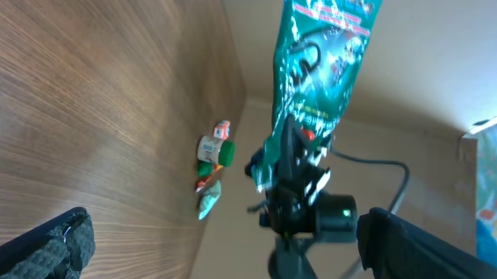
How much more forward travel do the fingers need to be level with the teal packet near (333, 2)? about 27.6 centimeters
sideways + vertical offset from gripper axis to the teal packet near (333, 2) 11.7 centimeters right; 5.3 centimeters up
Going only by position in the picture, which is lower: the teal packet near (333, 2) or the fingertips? the fingertips
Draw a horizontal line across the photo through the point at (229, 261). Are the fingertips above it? yes
